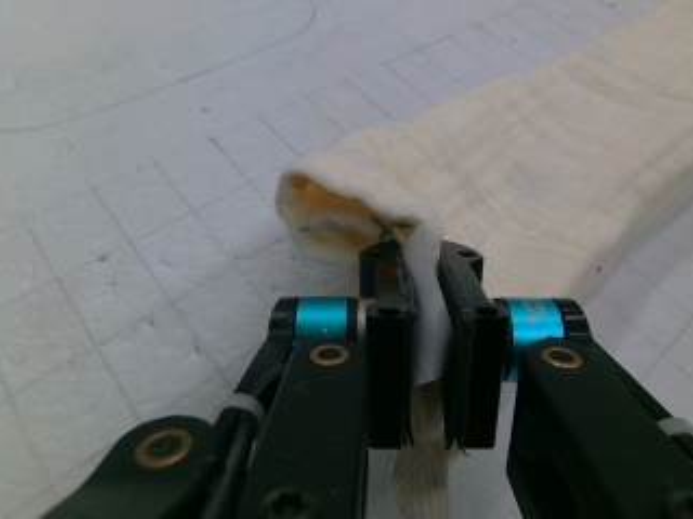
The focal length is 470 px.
From the viewpoint of this photo, the fabric at pixel x=548, y=163 is 15.7 cm away.
From the viewpoint of this photo, the surface at x=96, y=427 is 10.7 cm away.
From the viewpoint of this photo, the surface at x=661, y=466 is 4.9 cm away.
From the viewpoint of this photo, the surface at x=364, y=102 is 17.7 cm away.
From the viewpoint of this photo, the surface at x=48, y=427 is 10.7 cm away.
From the viewpoint of this photo, the surface at x=566, y=368 is 6.7 cm away.
